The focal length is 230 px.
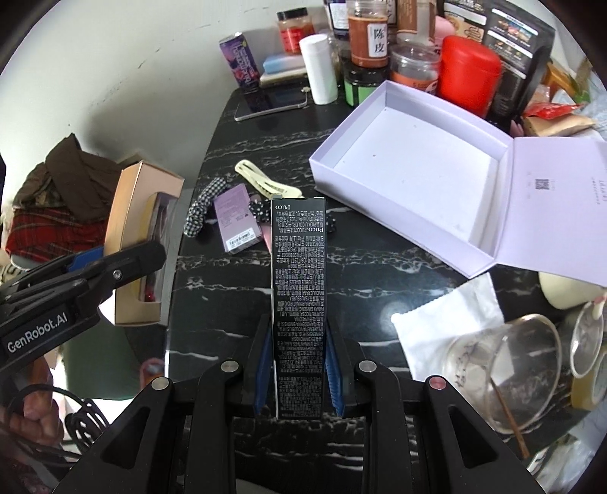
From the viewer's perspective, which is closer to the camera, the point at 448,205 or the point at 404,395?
the point at 404,395

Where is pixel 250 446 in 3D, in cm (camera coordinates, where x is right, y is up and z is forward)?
(-5.6, -21.8, 20.4)

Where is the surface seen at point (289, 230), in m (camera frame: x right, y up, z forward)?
(-0.004, 0.013, 0.106)

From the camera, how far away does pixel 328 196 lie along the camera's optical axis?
0.285m

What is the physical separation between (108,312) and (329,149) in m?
0.272

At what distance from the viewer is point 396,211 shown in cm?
21.5

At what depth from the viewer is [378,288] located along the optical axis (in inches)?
9.31

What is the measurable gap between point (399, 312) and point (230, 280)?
0.198m

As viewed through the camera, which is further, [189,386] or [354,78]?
[354,78]

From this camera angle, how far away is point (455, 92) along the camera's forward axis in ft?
0.751

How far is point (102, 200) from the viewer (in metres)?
0.565

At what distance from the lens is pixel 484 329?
0.189 meters

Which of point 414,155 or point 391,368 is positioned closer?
point 391,368

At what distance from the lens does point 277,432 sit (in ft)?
0.676

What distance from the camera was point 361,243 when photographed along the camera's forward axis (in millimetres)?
257

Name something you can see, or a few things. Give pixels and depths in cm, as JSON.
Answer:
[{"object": "black carton", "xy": [298, 300], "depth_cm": 10.6}]

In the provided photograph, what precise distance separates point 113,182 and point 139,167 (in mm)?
766

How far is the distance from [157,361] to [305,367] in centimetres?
99.0
